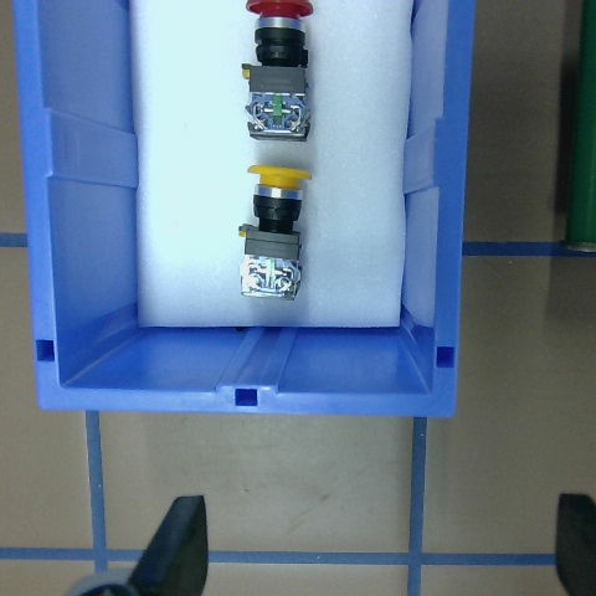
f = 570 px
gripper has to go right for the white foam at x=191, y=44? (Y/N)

N.

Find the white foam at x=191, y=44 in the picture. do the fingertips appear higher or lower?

Lower.

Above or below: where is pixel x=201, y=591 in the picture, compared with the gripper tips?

Below.

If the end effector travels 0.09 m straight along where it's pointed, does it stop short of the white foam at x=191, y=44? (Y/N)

Y.

